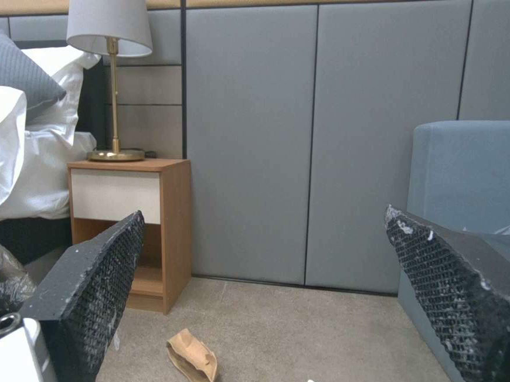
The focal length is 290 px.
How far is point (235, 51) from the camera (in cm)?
115.5
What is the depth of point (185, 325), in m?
1.015
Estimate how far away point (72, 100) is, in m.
1.116
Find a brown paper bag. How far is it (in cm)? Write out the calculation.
Position in the image: (190, 355)
Edge pixels: (172, 337), (215, 380)
Size in pixels = √((215 − 172)² + (380 − 337)²) = 61 px
Actual size ≈ 17.0 cm
Depth = focal length × actual size / size in pixels = 290 × 17.0 / 61 = 80.8 cm
